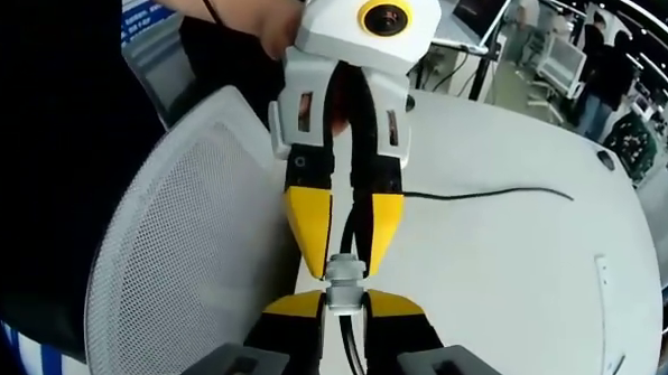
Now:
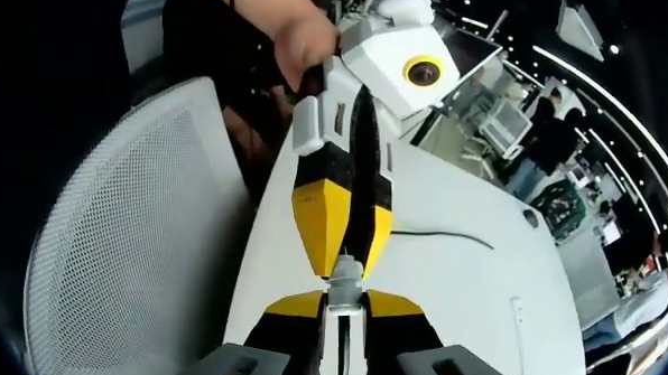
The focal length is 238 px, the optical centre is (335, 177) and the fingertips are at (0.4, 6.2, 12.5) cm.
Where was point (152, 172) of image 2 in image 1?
[198, 185]
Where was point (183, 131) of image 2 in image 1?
[219, 140]
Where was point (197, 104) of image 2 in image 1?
[227, 112]
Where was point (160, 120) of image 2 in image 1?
[193, 136]
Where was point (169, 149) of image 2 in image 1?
[210, 160]
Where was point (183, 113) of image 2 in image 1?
[214, 124]
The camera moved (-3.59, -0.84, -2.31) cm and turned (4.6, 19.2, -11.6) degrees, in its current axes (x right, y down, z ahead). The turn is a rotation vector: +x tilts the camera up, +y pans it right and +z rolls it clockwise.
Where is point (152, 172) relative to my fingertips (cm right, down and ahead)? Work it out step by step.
In image 1: (198, 185)
Lens distortion: too large to triangulate
Depth ≈ 20.3 cm
Right of the camera ≈ -19.8 cm
Down from the camera ≈ -0.5 cm
Offset = (right, down, depth) − fingertips = (-19.8, -0.5, 20.3) − (0.4, 6.2, 12.5) = (-20.2, -6.7, 7.8) cm
Between the fingers? no
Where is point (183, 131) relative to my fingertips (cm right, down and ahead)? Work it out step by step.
In image 1: (219, 140)
Lens distortion: too large to triangulate
Depth ≈ 24.3 cm
Right of the camera ≈ -18.5 cm
Down from the camera ≈ -5.6 cm
Offset = (right, down, depth) − fingertips = (-18.5, -5.6, 24.3) − (0.4, 6.2, 12.5) = (-18.9, -11.8, 11.8) cm
Between the fingers? no
